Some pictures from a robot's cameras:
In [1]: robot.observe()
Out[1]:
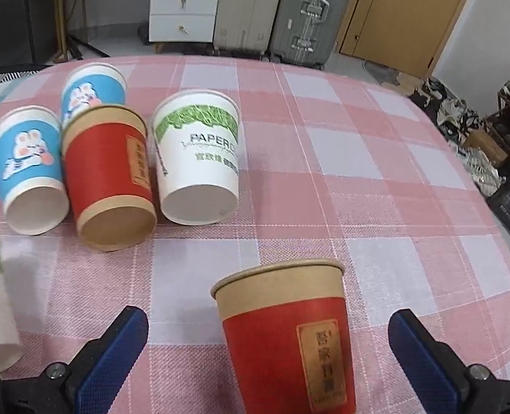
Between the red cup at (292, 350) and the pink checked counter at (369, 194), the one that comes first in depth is the red cup.
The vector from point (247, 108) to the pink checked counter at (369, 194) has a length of 6.8 in.
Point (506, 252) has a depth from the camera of 10.4 in.
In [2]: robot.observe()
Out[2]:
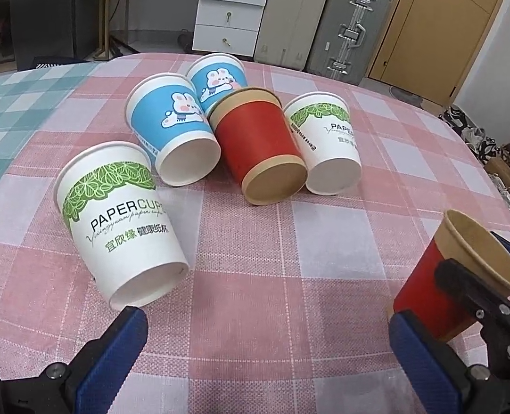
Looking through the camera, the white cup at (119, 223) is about 5.6 in away.
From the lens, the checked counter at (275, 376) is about 6.1 in away.
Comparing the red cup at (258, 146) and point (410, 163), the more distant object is point (410, 163).
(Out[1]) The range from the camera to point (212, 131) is 7.7 in.
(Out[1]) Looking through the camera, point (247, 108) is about 13.1 in away.
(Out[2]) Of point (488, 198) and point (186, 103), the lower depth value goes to point (186, 103).
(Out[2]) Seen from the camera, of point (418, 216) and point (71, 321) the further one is point (418, 216).
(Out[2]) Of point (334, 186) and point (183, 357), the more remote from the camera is point (334, 186).
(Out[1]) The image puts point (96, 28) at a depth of 61.4 in.
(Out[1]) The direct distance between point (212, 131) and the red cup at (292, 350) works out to 5.8 in.
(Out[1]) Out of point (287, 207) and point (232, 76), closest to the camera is point (287, 207).
